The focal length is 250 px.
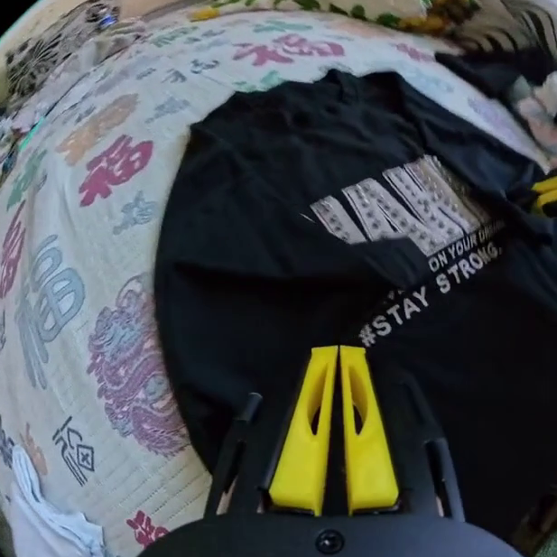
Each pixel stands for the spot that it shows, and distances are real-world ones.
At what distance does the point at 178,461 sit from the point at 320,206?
284 millimetres

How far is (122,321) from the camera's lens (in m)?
0.241

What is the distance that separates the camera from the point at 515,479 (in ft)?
0.441

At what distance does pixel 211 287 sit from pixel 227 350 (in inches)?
2.40

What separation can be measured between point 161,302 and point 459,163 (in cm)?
38.8

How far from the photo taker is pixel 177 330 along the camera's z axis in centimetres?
22.4

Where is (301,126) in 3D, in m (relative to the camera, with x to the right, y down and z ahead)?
(0.020, -0.192, 0.297)

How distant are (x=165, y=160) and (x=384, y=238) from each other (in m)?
0.293

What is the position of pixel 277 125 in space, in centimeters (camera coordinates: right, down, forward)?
(-1.0, -19.6, 30.2)

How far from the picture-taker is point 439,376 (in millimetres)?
189

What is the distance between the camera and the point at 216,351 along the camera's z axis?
217 millimetres

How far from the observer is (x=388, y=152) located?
277mm

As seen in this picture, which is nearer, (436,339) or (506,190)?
(436,339)

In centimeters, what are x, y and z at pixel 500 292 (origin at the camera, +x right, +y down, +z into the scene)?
(24.0, 0.2, 20.7)

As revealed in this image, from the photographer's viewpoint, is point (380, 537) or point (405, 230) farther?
point (405, 230)

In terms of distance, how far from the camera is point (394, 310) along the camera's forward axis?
0.210 m

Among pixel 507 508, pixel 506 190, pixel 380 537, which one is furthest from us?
pixel 506 190

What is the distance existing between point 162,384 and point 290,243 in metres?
0.178

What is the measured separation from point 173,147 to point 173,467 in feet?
1.236

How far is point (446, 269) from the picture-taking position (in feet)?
0.708

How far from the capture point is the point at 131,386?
0.216 metres

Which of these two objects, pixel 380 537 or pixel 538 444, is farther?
pixel 538 444

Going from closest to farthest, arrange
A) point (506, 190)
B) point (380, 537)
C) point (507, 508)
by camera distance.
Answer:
1. point (380, 537)
2. point (507, 508)
3. point (506, 190)
